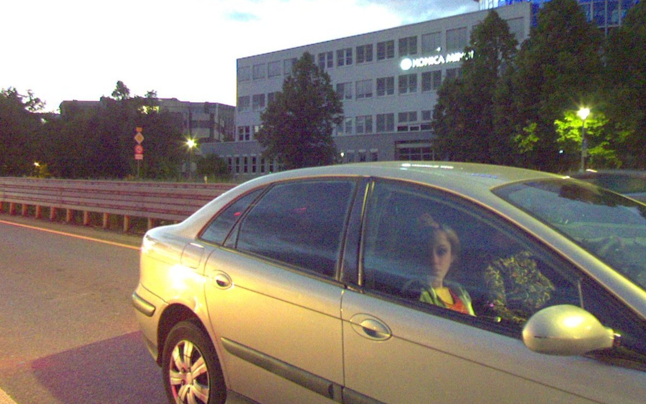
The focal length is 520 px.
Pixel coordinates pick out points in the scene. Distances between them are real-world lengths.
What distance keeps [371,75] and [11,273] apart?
48.2 m

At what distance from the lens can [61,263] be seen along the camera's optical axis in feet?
27.5

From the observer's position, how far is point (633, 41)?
2874 centimetres

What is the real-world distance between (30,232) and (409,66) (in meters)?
42.9

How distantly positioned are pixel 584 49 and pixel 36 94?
6595 centimetres

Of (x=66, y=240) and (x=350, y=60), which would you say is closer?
(x=66, y=240)

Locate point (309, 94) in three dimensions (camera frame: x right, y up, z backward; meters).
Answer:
(-0.95, 7.87, -38.30)

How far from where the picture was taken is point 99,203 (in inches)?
485

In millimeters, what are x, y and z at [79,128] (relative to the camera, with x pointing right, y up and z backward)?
(-32978, 9850, -71184)

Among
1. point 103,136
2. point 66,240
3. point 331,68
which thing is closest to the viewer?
point 66,240

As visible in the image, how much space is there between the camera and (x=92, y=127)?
64937 mm

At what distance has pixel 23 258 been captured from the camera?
9052 mm

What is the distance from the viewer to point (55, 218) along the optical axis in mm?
15149

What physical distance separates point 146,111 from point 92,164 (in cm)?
1799

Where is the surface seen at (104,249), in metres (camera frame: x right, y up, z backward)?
(-3.94, -0.82, -9.61)

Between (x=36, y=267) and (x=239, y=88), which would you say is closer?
(x=36, y=267)

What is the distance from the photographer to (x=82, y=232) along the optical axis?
1253 cm

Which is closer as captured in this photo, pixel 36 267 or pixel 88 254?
pixel 36 267

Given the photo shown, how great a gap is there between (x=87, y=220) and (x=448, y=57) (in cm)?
4082

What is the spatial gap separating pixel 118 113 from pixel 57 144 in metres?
11.9

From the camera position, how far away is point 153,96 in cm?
5269

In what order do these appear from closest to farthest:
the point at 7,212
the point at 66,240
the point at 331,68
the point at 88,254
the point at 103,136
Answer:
1. the point at 88,254
2. the point at 66,240
3. the point at 7,212
4. the point at 331,68
5. the point at 103,136

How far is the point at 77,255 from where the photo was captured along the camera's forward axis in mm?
9078
